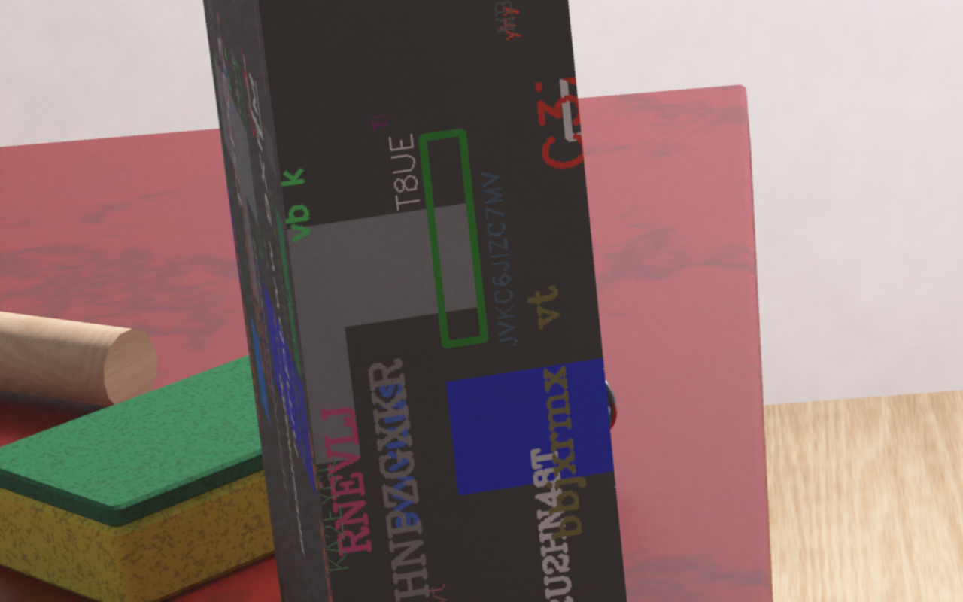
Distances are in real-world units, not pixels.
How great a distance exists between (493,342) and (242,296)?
0.171 meters

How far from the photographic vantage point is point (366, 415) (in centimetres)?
68.8

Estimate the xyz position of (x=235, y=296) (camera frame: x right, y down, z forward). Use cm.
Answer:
(-8.2, -0.2, 116.4)

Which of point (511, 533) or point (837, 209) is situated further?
point (837, 209)

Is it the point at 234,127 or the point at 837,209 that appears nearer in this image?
the point at 234,127

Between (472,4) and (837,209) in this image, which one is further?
(837,209)

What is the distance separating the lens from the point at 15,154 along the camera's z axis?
1.372 meters

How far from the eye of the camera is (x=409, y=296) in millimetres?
683

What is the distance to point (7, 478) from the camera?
932 mm

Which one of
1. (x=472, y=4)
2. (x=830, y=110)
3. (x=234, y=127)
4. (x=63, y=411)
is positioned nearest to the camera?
(x=472, y=4)

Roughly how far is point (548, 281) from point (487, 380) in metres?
0.023

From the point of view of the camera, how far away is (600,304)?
111.6 centimetres

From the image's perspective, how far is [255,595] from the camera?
0.913m

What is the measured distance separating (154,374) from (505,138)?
1.344 ft

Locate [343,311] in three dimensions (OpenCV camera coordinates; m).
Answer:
(-0.027, 0.002, 0.681)

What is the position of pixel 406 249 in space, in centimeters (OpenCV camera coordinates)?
(-1.5, -1.0, 68.0)

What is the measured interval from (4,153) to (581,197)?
725mm

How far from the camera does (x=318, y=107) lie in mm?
669

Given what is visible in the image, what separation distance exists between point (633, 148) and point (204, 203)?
0.159 meters

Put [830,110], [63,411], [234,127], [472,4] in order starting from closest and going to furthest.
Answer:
[472,4] < [234,127] < [63,411] < [830,110]

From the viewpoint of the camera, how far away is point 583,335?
27.20 inches

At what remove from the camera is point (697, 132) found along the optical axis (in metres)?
1.300

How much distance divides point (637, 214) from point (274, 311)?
0.473 meters
